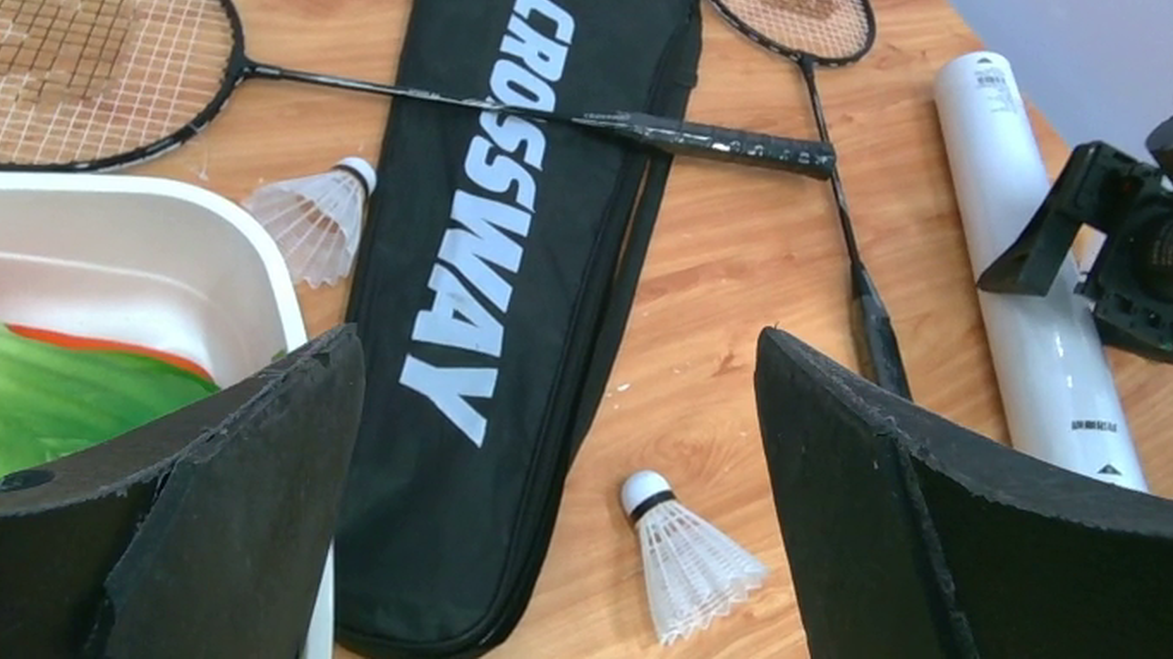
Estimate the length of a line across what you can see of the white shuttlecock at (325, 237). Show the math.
True size ≈ 5.5 cm
Edge pixels: (305, 177), (339, 278)
Apparent size = √((339 - 305)² + (278 - 177)²) = 107 px
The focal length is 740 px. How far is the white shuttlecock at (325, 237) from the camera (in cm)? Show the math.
Depth = focal length × true size / apparent size = 740 × 5.5 / 107 = 38.0 cm
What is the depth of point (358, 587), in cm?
31.9
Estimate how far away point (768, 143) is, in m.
0.539
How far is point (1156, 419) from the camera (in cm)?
56.6
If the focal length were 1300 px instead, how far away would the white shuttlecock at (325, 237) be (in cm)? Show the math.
Depth = focal length × true size / apparent size = 1300 × 5.5 / 107 = 66.8 cm
